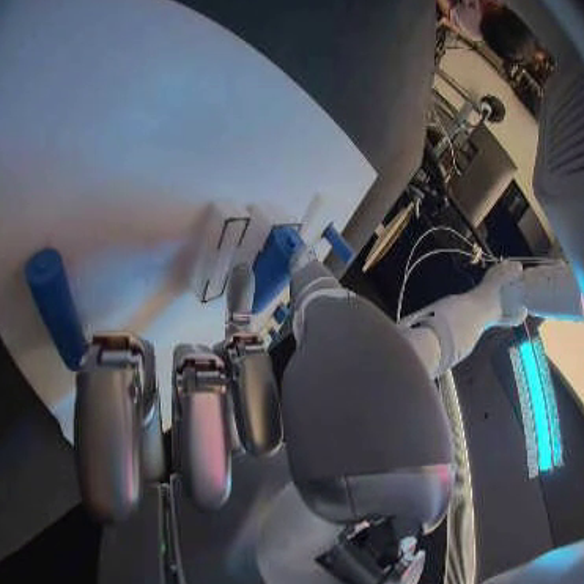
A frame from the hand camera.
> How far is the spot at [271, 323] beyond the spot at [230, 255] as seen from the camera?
Something like 21.6 centimetres.
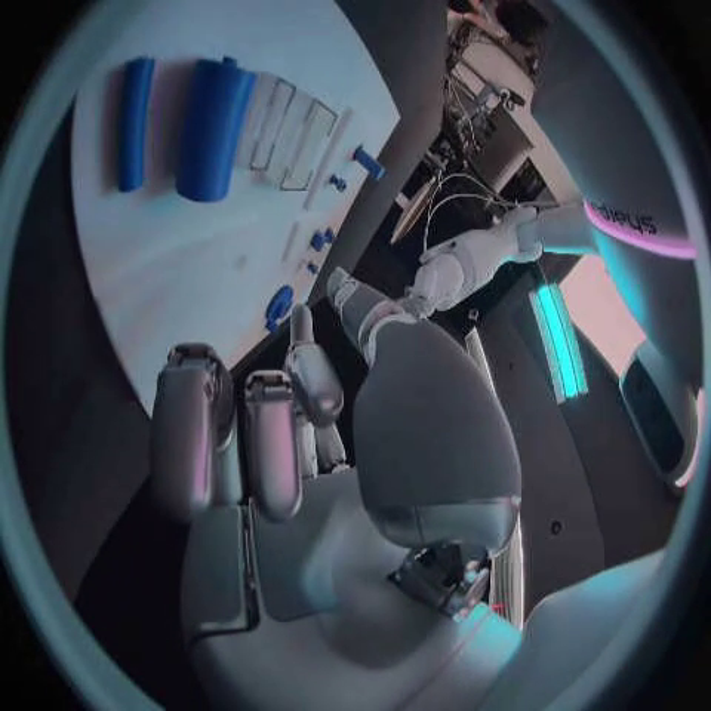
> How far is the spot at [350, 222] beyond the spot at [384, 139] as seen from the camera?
Something like 16.2 centimetres.
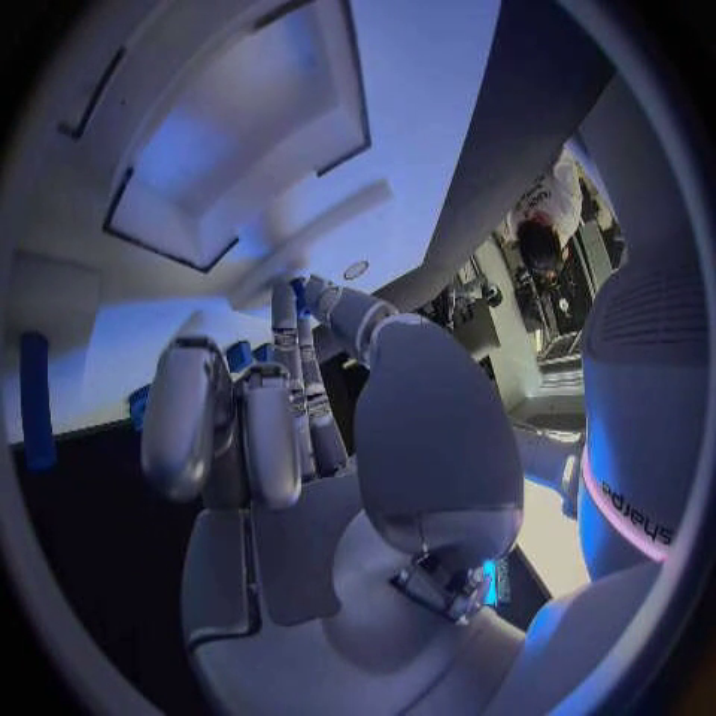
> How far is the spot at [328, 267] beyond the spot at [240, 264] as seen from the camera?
Something like 4.8 centimetres.
